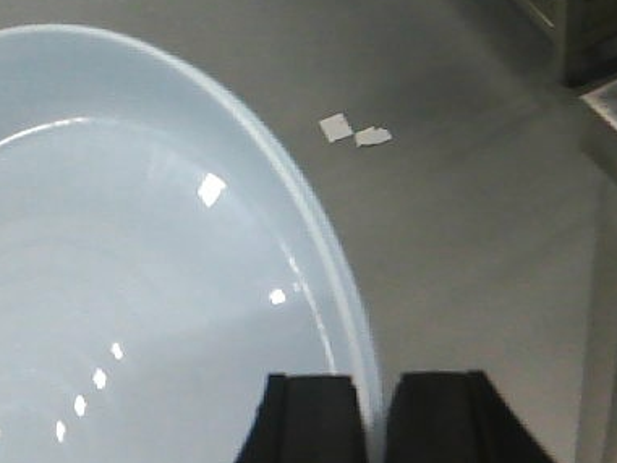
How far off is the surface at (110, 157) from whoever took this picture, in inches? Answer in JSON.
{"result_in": 7.0}

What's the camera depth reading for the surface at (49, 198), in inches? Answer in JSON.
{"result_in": 7.2}

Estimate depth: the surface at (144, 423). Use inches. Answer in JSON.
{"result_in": 6.5}

